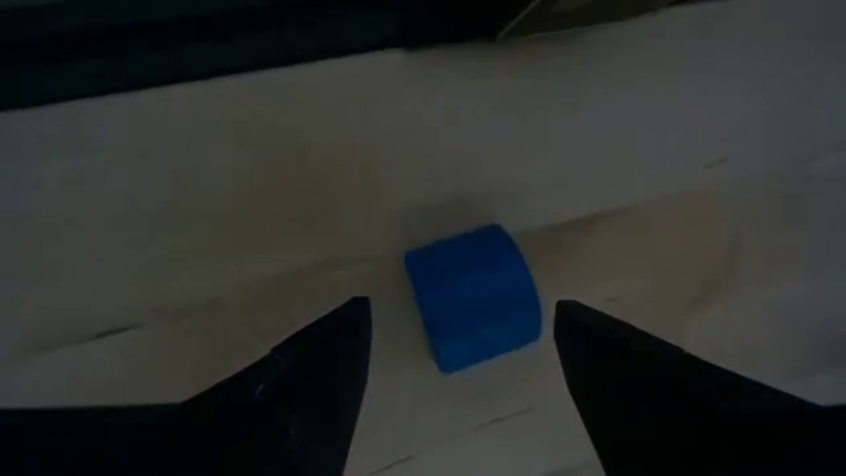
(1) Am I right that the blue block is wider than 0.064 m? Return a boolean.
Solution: False
